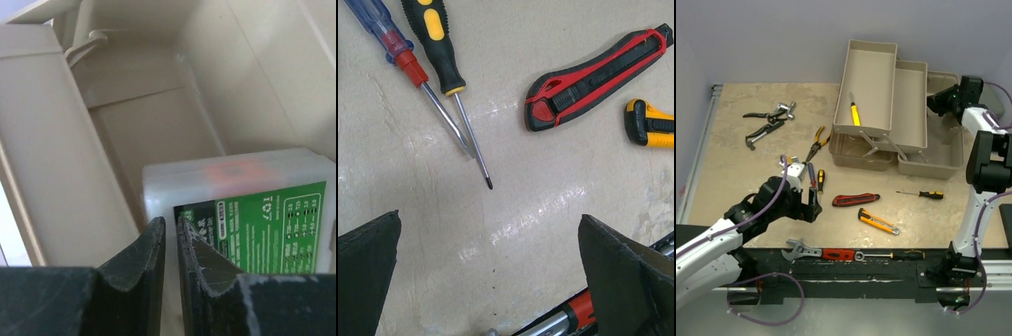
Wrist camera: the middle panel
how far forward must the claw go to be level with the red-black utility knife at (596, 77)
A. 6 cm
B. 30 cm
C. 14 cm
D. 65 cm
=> C. 14 cm
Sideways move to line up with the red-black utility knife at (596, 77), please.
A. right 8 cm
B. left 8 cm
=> A. right 8 cm
